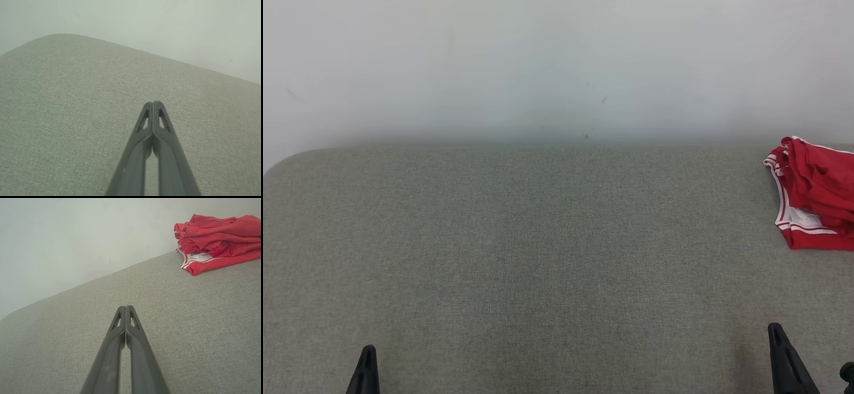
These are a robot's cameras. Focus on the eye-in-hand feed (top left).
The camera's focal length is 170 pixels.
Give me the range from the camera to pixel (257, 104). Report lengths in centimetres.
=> ~32.8 cm
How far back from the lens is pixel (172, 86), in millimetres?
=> ~324 mm
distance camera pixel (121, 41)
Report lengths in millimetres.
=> ~649 mm
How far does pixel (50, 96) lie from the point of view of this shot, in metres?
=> ~0.262 m
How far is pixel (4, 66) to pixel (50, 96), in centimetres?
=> ~13.3 cm
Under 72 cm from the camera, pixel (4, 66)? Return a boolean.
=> true
